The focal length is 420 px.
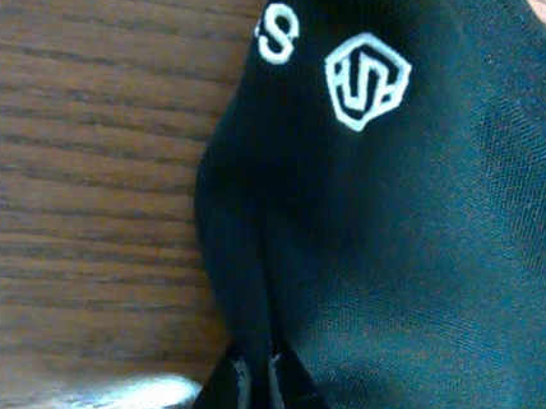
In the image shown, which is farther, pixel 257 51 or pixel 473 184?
pixel 473 184

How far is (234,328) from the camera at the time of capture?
0.296ft

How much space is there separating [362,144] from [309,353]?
0.051 metres

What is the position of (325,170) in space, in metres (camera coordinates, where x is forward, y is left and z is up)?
(0.092, -0.012, 0.008)

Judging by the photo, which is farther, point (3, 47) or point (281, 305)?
point (281, 305)

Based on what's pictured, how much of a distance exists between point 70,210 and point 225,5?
50 millimetres

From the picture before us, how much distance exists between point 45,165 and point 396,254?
8.0 cm

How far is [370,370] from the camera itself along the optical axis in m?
0.106

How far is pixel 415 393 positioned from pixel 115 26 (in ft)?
0.375

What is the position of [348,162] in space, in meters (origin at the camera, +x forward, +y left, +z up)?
(0.093, -0.017, 0.009)

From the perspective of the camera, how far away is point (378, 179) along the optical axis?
9.7 cm

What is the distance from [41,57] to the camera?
7.4 cm

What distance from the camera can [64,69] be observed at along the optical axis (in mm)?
75

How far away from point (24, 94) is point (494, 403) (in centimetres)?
14.4

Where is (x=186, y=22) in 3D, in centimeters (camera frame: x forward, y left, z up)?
(8.0, 1.7, 3.5)

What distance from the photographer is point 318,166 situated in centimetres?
9.1

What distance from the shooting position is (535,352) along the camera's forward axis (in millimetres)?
123

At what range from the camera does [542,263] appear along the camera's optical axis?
0.117 meters

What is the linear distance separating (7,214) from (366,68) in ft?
0.257

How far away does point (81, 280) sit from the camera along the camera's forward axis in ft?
0.272

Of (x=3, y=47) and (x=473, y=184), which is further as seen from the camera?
(x=473, y=184)
